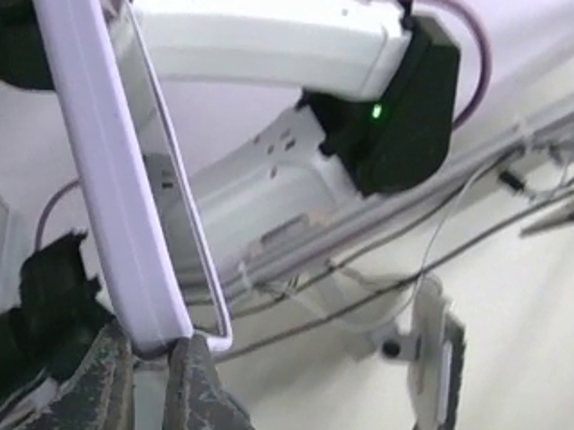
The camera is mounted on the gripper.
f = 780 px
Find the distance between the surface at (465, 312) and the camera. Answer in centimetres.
130.7 cm
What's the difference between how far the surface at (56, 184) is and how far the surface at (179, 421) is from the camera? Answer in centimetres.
76.3 cm
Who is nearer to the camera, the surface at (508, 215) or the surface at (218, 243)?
the surface at (218, 243)
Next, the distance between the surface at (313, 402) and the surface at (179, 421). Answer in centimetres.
126.8 cm
